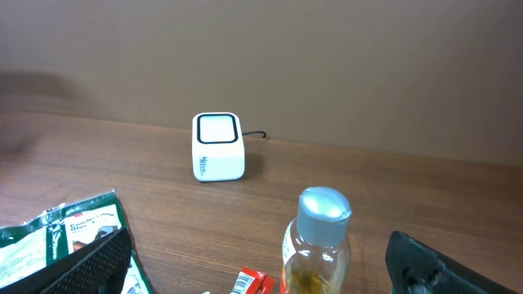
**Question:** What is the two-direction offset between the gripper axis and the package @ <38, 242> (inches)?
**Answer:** 10.5 inches left, then 6.5 inches down

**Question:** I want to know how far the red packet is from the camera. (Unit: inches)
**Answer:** 11.2 inches

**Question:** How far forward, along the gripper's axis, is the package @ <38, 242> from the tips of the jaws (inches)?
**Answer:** 6.5 inches

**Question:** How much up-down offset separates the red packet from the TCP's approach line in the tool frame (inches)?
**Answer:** 7.0 inches down

